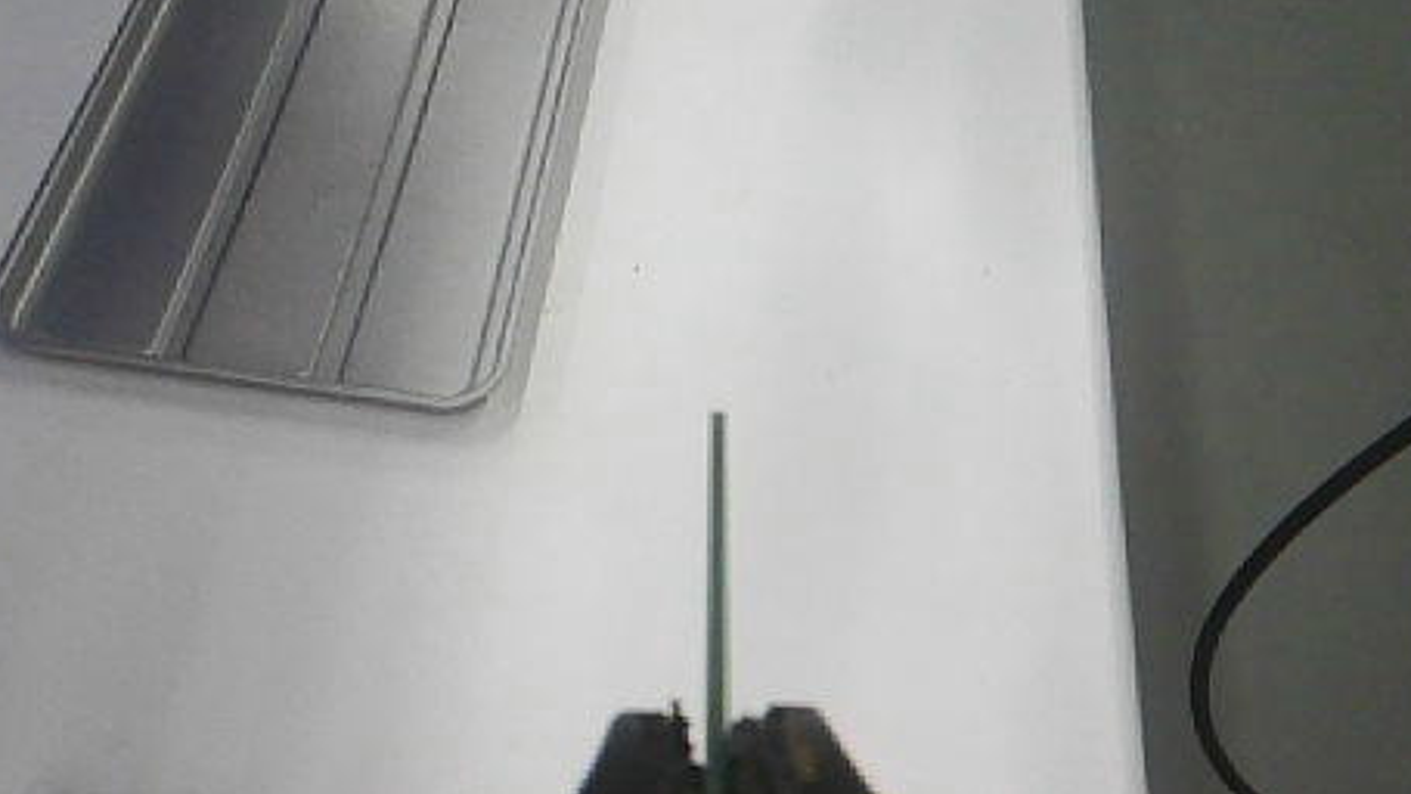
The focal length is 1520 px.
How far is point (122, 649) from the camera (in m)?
0.382
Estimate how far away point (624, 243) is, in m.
0.476
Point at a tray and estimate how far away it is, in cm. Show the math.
Location: (305, 181)
Endpoints: (90, 90), (561, 169)
Span in pixels = sqrt((561 - 90)^2 + (169 - 90)^2) = 478 px
Actual span: about 14.7 cm
Distance from the camera = focal length * actual span / span in pixels = 1520 * 14.7 / 478 = 46.7 cm
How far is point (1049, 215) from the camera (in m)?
0.501
